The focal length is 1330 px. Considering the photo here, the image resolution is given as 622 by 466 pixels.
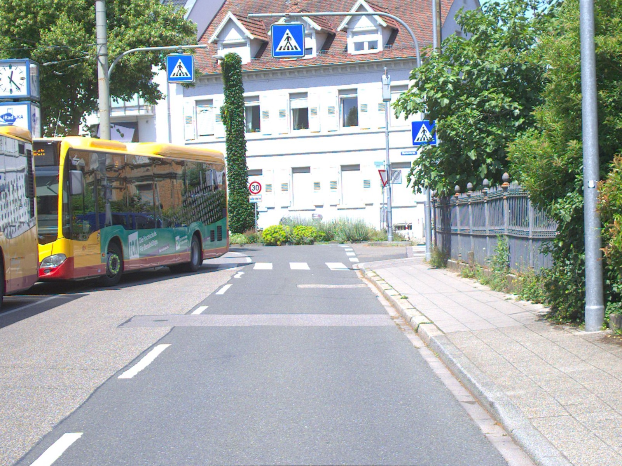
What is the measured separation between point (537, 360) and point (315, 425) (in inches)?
131

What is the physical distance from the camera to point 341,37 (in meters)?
65.4

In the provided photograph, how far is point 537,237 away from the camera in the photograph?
18700 millimetres

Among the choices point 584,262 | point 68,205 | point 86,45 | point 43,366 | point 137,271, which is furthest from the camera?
point 86,45

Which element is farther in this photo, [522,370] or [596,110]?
[596,110]

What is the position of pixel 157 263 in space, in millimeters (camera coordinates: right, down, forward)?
(-3391, 661, 29376)

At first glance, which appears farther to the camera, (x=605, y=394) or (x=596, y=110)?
(x=596, y=110)

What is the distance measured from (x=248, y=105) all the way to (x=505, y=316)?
44393 millimetres

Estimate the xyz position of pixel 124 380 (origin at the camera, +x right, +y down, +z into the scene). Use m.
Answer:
(-1.69, 1.33, 12.10)

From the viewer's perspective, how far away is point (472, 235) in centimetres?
2633

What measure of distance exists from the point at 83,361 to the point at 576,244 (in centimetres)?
538

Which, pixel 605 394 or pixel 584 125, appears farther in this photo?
pixel 584 125

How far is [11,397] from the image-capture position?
11033mm

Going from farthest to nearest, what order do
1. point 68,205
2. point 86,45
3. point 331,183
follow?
1. point 331,183
2. point 86,45
3. point 68,205

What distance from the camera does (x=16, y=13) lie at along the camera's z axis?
41.7 m

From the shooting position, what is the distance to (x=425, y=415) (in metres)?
9.98

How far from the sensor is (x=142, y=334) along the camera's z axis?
16.4 meters

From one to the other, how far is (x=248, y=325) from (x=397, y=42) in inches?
1853

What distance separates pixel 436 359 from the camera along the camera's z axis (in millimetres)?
13713

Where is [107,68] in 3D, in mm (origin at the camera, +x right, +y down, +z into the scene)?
(-6517, -5235, 42638)

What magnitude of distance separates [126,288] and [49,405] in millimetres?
16015

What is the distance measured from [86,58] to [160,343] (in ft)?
96.6

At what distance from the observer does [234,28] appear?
66.0 m
